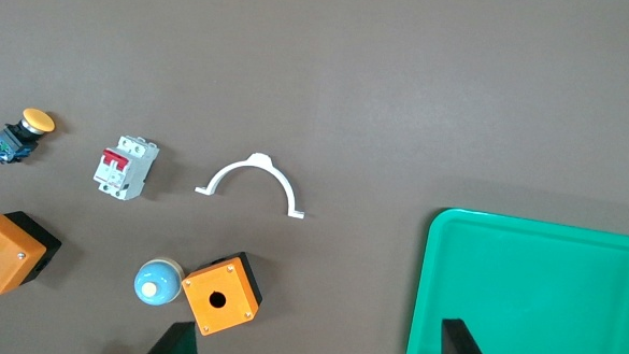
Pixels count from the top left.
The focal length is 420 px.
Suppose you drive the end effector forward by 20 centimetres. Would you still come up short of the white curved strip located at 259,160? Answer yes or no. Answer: yes
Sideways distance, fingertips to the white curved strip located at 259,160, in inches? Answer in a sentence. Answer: The left/right displacement of the white curved strip located at 259,160 relative to the tool tip is 4.1 inches to the left.
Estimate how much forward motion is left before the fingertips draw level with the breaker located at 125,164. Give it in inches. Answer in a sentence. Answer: The gripper's remaining advance to be level with the breaker located at 125,164 is 14.1 inches.
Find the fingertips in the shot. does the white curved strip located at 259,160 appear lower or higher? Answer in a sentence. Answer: In the shot, the white curved strip located at 259,160 appears higher than the fingertips.
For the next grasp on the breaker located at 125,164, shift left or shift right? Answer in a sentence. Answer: Relative to the end effector, the breaker located at 125,164 falls on the left.
